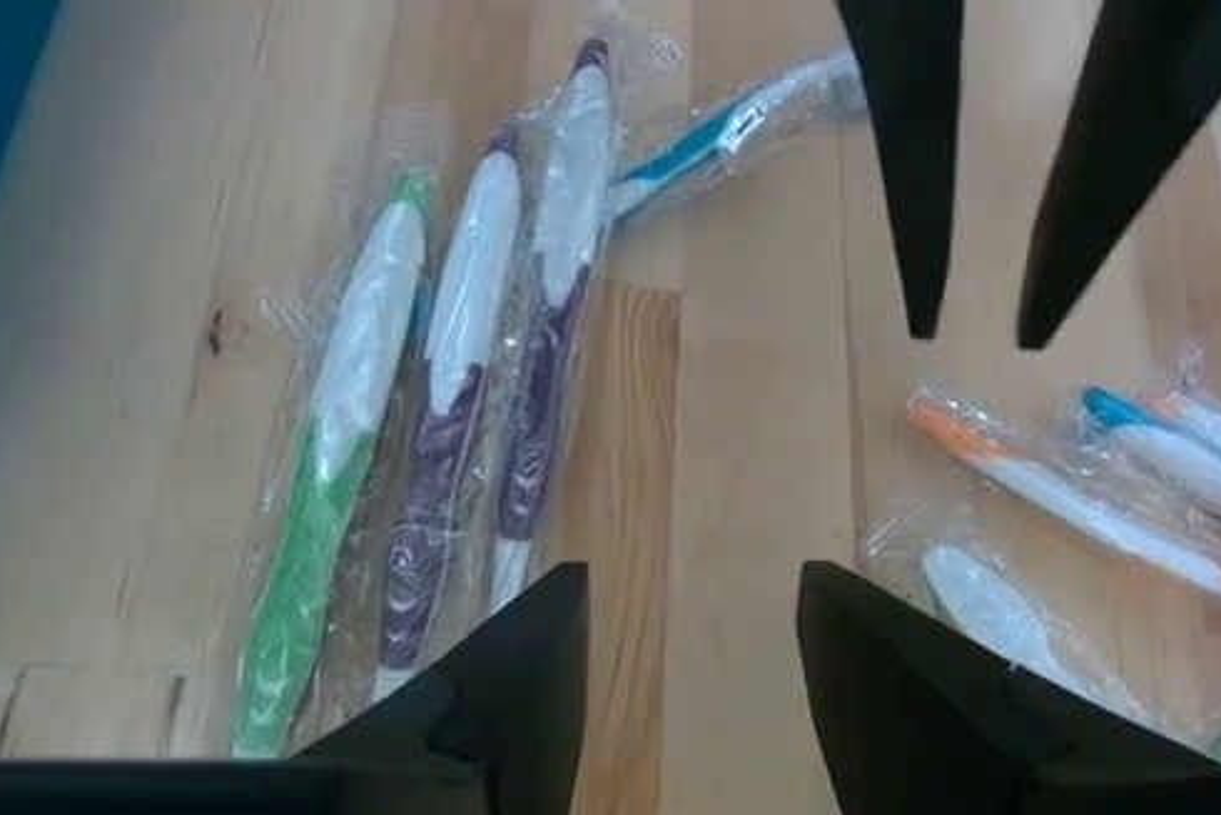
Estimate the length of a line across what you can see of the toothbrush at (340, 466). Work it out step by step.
Actual size ≈ 1.3 cm
Edge pixels: (300, 455), (368, 474)
Size in the image = √((368 - 300)² + (474 - 455)²) = 71 px
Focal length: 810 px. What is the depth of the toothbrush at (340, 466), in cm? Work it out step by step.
Distance from the camera = focal length · actual size / size in the image = 810 · 1.3 / 71 = 14.8 cm
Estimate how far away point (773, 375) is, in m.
0.196
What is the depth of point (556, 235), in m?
0.174
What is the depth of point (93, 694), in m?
0.145
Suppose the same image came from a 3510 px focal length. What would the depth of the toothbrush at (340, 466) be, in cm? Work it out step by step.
Distance from the camera = focal length · actual size / size in the image = 3510 · 1.3 / 71 = 64.3 cm
